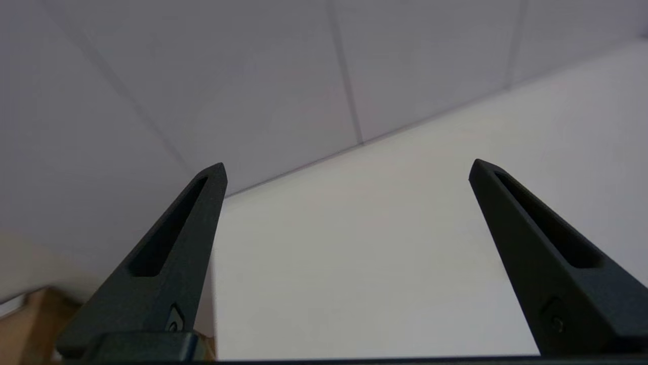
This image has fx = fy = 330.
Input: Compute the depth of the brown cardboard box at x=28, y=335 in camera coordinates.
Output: Somewhere near 35.0 inches.
